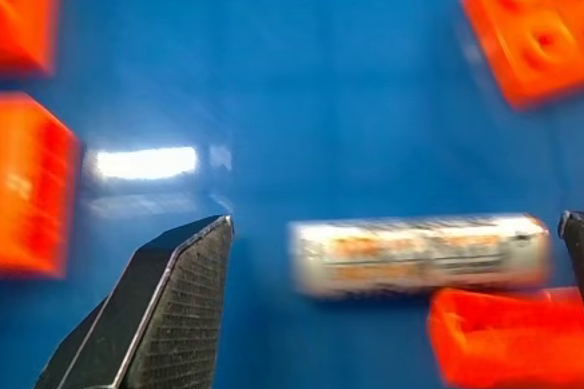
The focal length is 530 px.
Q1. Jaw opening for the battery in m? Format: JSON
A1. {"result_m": 0.015}

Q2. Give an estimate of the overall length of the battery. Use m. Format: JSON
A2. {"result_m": 0.054}

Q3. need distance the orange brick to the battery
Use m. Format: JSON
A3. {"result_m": 0.023}

